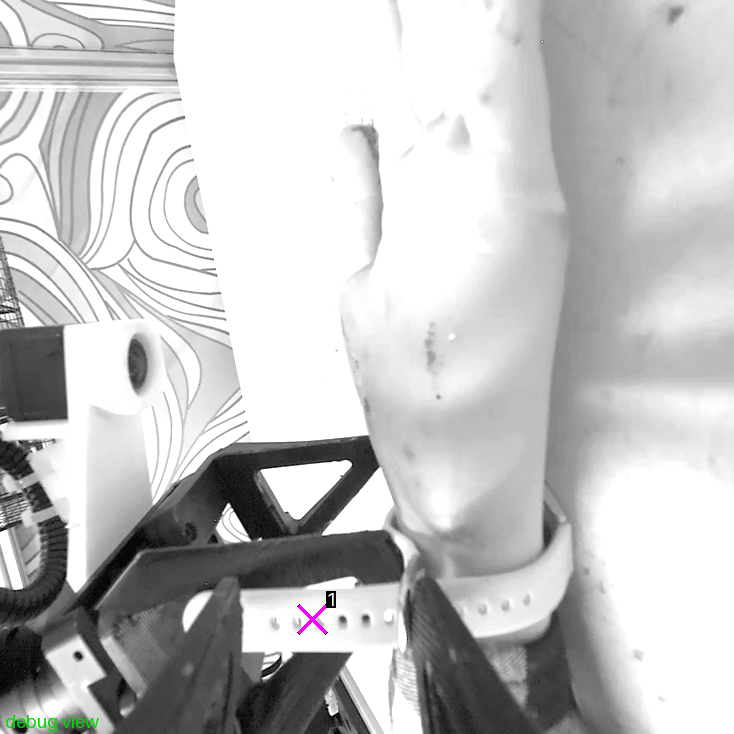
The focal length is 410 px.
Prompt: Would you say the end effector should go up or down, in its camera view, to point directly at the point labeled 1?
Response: down

